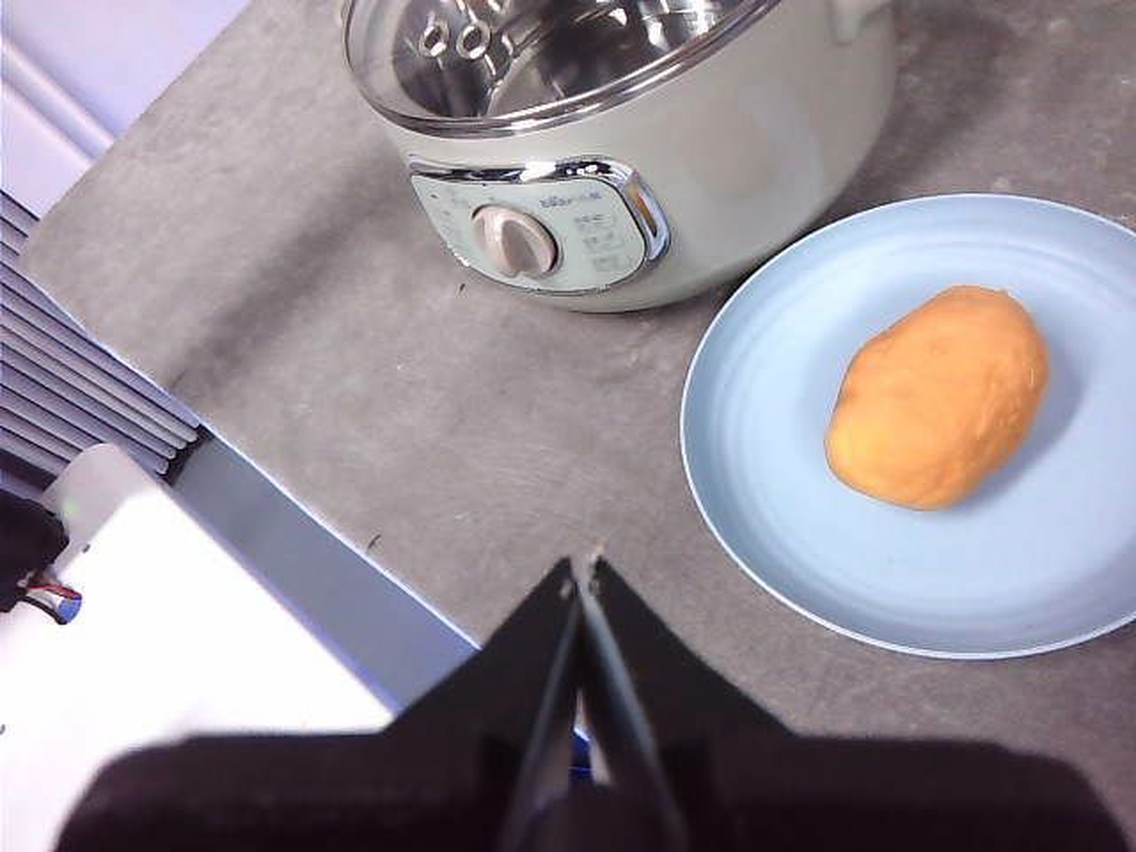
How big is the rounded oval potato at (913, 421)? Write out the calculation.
Physical span: about 8.6 cm
Edge pixels: (847, 481), (1029, 317)
Span in pixels = sqrt((1029 - 847)^2 + (481 - 317)^2) = 245 px
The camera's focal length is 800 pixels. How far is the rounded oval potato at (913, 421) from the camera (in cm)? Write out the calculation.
Depth = focal length * physical span / span in pixels = 800 * 8.6 / 245 = 28.1 cm
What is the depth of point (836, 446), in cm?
28.9
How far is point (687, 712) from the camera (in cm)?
8.4
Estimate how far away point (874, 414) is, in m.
0.279
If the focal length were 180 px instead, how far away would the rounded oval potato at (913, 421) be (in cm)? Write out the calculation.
Depth = focal length * physical span / span in pixels = 180 * 8.6 / 245 = 6.3 cm
